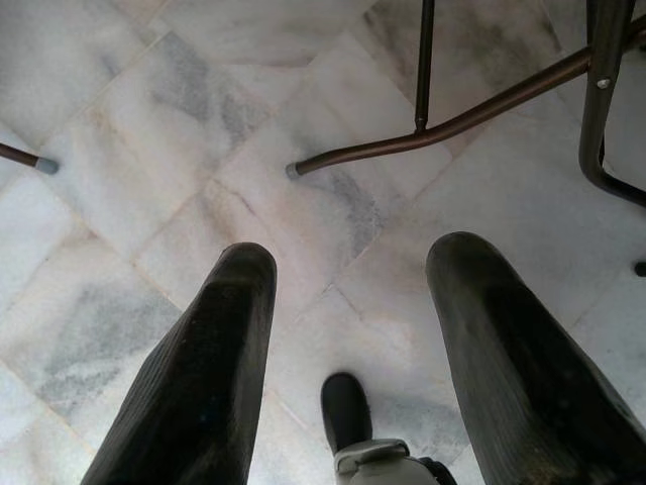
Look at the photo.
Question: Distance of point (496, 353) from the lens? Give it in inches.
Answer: 2.7 in

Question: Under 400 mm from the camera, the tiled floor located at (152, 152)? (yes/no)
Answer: no

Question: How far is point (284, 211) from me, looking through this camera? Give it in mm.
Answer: 686 mm

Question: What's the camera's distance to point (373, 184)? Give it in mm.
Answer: 694 mm

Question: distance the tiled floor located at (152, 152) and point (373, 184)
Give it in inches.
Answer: 15.2 in

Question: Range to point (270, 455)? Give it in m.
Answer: 0.611 m

